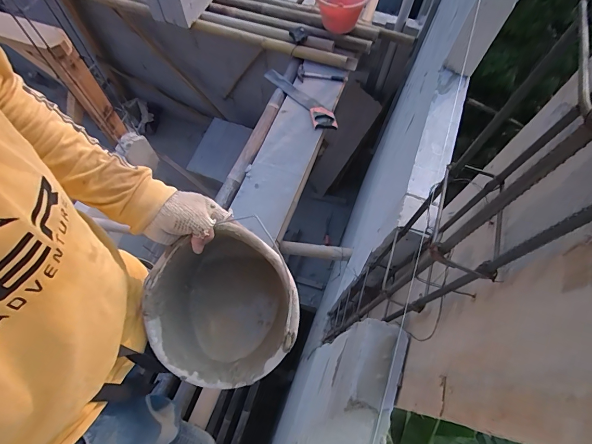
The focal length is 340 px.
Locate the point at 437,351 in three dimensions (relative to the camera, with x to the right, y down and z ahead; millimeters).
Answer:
(192, 175, 457)

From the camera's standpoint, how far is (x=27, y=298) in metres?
0.27

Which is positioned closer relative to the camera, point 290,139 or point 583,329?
point 583,329

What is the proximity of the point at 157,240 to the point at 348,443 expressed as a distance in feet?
1.30

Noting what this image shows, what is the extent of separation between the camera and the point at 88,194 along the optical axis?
0.43 meters

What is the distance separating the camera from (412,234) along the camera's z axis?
67.1 cm

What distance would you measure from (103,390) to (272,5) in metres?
2.05

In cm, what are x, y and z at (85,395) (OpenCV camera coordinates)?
(-24.7, 20.4, 39.4)

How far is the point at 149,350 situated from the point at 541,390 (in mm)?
489

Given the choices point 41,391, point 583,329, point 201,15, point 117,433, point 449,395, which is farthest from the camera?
point 201,15

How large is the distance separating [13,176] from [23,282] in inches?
3.28

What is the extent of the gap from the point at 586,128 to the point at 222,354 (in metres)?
0.55

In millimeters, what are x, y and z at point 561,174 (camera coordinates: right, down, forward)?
(241, -43, 306)

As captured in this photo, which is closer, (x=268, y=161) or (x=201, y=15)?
(x=268, y=161)

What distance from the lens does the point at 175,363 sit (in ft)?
1.73

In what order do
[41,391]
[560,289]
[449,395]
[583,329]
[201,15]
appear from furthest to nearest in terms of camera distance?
[201,15]
[449,395]
[41,391]
[560,289]
[583,329]

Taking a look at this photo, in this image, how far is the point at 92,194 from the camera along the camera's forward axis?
42.8cm

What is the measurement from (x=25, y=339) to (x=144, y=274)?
11.17 inches

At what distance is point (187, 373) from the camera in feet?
1.74

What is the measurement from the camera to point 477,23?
690mm

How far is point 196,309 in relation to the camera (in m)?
0.60

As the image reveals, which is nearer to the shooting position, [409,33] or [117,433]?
[117,433]

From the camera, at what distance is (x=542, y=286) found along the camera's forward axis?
298 millimetres
